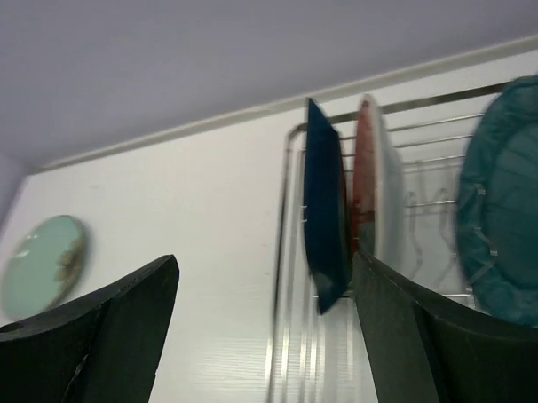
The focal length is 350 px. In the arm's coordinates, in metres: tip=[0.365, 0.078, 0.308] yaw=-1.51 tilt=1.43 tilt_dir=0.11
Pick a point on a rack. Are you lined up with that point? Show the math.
Rack: pixel (304, 373)
Spot straight below the gripper: (370, 360)
Gap right in the image ~ -0.075 m
Gap up in the image ~ -0.007 m
Image right, in the arm's axes = (cos(yaw), sin(yaw)) = (cos(-1.51), sin(-1.51)) = (0.061, -0.998)
Image up, in the arm's axes = (-sin(yaw), cos(yaw)) = (0.998, 0.061)
Move = gap right * image right + gap up * image up = -0.075 * (0.061, -0.998) + (-0.007) * (0.998, 0.061) = (-0.012, 0.074) m
Goal = tip + move = (0.365, 0.078) + (-0.012, 0.074) = (0.353, 0.152) m
Length of the move = sqrt((-0.012)**2 + 0.074**2) = 0.075 m
Lined up (within 0.02 m)? 0.075 >= 0.02, so no
